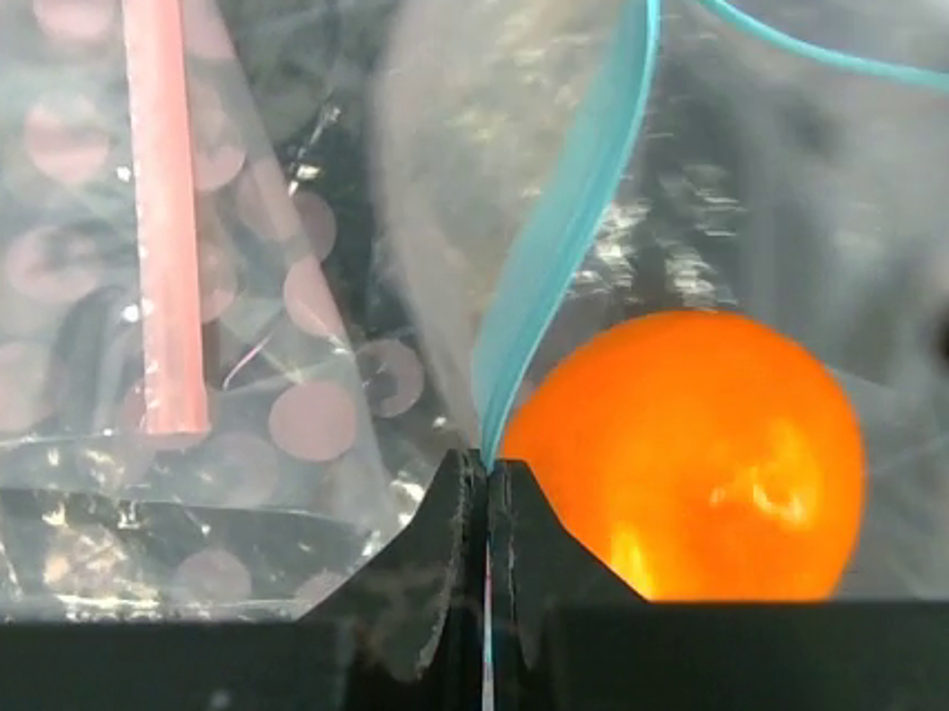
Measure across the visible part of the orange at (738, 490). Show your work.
Actual size ≈ 7.2 cm
Opposite edges: (590, 342), (835, 587)
Size in pixels = √((835 − 590)² + (587 − 342)²) = 346 px
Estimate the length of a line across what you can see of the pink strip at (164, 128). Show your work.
Actual size ≈ 1.7 cm
Opposite edges: (132, 131), (190, 127)
Size in pixels = √((190 − 132)² + (131 − 127)²) = 58 px
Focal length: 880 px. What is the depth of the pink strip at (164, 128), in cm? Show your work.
Depth = focal length × actual size / size in pixels = 880 × 1.7 / 58 = 25.8 cm
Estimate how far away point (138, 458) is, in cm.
25.5
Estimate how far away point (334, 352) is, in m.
0.27
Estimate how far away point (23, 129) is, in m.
0.26
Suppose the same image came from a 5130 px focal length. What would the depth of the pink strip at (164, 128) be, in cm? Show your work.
Depth = focal length × actual size / size in pixels = 5130 × 1.7 / 58 = 150.4 cm
